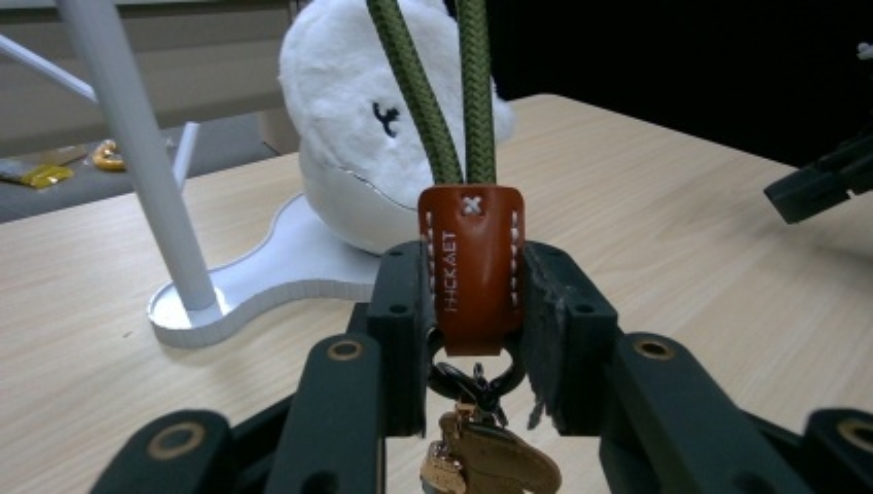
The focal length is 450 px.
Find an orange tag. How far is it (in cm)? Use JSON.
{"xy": [470, 215], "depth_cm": 9.8}
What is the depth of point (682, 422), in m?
0.055
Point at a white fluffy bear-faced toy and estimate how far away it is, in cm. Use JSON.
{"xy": [365, 167], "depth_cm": 26.7}
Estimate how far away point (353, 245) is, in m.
0.331
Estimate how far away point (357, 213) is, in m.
0.271
